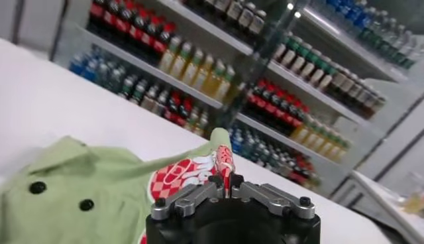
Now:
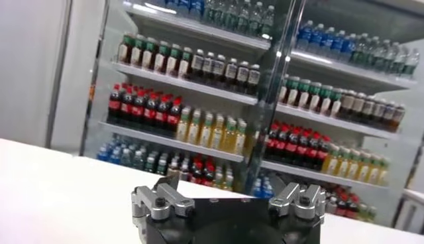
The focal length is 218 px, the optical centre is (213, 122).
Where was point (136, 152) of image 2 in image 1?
[114, 71]
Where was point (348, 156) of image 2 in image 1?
[319, 130]
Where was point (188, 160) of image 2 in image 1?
[167, 93]
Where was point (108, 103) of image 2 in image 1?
[90, 7]
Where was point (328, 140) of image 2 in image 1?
[307, 111]
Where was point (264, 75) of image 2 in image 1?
[268, 26]
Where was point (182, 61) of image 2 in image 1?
out of view
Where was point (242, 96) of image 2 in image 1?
[239, 42]
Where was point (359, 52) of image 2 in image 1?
[371, 30]
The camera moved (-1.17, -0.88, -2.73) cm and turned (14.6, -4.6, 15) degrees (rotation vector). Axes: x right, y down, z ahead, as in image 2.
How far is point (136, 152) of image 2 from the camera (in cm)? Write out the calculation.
In image 1: (114, 71)
Lens distortion: small
Without the rotation = (114, 71) rotated by (-14.6, 4.6, -15) degrees = (133, 151)
Shift in x = 133 - 136 = -3 px, too small to triangulate
Depth: about 132.8 cm
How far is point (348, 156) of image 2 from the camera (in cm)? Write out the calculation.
In image 1: (319, 130)
Lens distortion: small
Without the rotation = (319, 130) rotated by (-14.6, 4.6, -15) degrees = (351, 156)
Shift in x = 351 - 348 = 3 px, too small to triangulate
Depth: about 141.6 cm
